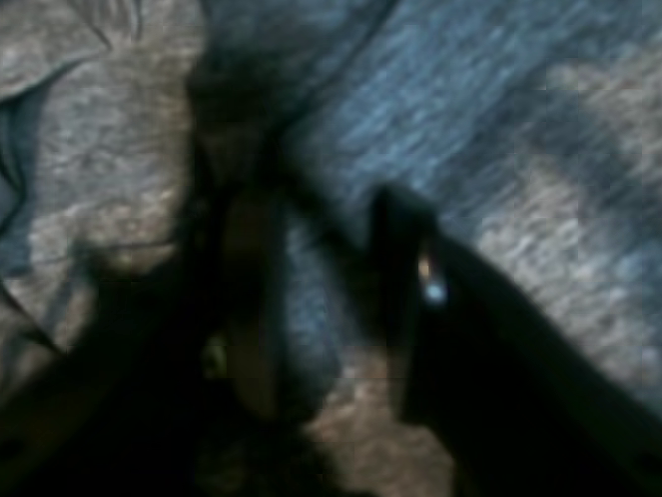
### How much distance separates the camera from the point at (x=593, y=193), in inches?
3.5 in.

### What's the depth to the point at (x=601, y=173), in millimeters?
90 mm.

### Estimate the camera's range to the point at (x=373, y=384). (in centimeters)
9.8 cm.

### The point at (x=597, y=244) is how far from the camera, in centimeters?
8.8 cm.

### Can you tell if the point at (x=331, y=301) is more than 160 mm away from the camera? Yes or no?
No.

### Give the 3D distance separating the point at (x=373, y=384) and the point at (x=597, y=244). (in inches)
1.7 in.

